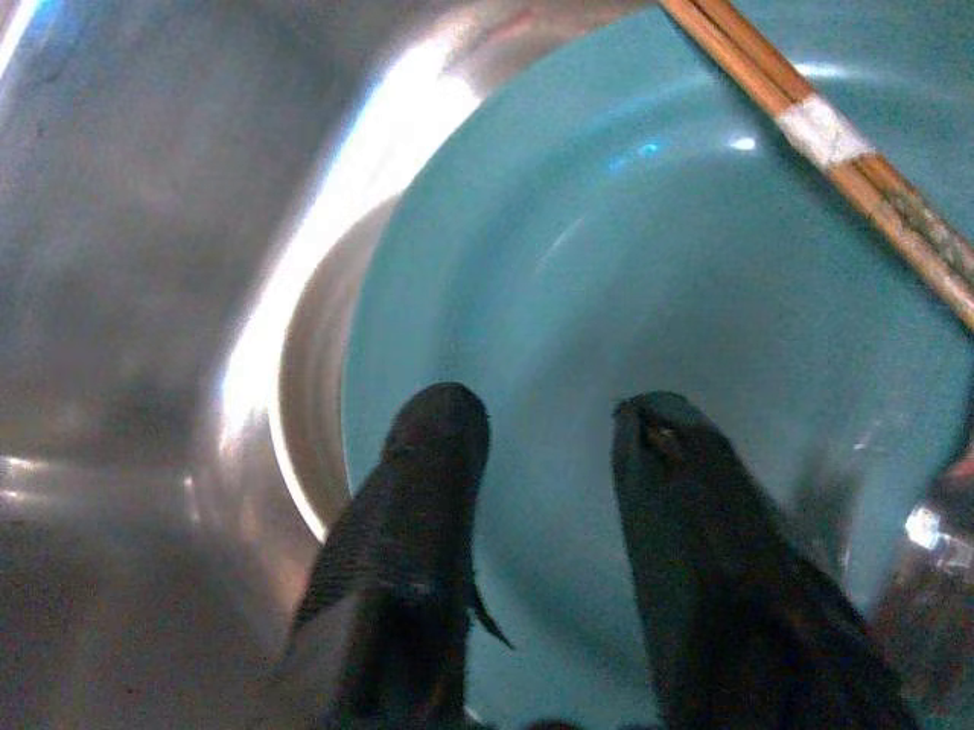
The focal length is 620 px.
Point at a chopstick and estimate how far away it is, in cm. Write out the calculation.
Location: (816, 130)
Edges: (817, 165), (854, 129)
Size in the image = sqrt((854 - 817)**2 + (165 - 129)**2) = 52 px
True size ~ 1.2 cm
Distance = focal length * true size / size in the image = 620 * 1.2 / 52 = 14.3 cm
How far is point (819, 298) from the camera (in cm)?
14.8
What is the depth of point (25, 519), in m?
0.24
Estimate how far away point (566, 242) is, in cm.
17.5
